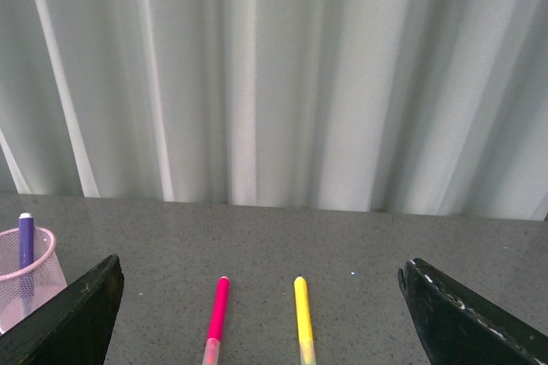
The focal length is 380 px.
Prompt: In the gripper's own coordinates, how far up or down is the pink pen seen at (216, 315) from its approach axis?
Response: Down: 26.3cm.

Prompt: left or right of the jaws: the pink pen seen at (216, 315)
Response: Left.

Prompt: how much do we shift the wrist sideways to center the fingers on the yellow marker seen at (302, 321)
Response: Right: 7.1cm.

